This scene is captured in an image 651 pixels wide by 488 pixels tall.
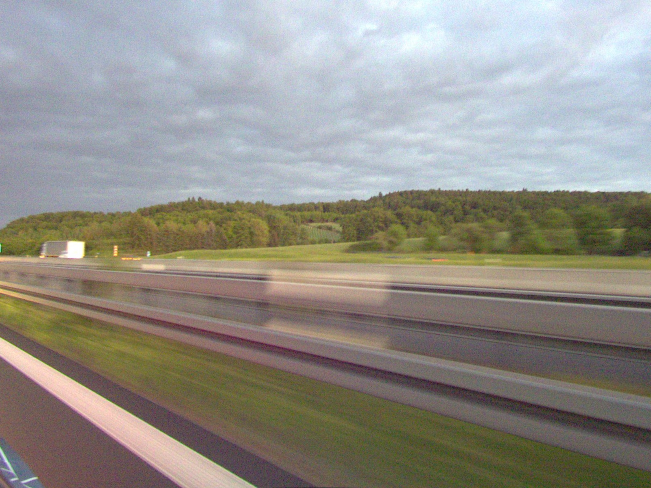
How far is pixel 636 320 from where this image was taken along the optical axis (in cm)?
208

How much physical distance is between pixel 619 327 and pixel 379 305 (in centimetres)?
1023

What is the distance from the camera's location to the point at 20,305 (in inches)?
372

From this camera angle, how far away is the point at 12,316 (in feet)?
28.2

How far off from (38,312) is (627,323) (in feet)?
36.5

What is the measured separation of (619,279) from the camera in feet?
48.5

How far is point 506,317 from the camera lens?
986 cm

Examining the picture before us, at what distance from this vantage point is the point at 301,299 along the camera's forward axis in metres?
13.9

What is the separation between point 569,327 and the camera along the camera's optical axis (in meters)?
8.85

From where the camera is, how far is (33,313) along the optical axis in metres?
9.18

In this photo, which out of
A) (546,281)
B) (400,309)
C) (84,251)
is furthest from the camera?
(84,251)

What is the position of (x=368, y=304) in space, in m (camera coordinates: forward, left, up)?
(12.52, -1.31, -1.82)

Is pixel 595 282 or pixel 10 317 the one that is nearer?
pixel 10 317

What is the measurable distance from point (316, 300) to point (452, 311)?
4.64 meters

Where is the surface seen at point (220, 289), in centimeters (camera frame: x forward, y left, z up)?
(1801, 467, -198)

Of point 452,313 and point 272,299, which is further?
point 272,299

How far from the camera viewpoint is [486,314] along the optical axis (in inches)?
410

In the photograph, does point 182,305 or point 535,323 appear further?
point 182,305

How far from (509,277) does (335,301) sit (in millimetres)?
8313

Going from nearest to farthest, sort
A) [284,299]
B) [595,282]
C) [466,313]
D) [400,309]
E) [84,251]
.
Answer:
[466,313] → [400,309] → [284,299] → [595,282] → [84,251]

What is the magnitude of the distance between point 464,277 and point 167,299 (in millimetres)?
13208

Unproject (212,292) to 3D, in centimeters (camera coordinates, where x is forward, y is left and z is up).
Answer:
(1680, 468, -196)

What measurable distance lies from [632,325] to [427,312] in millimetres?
8973
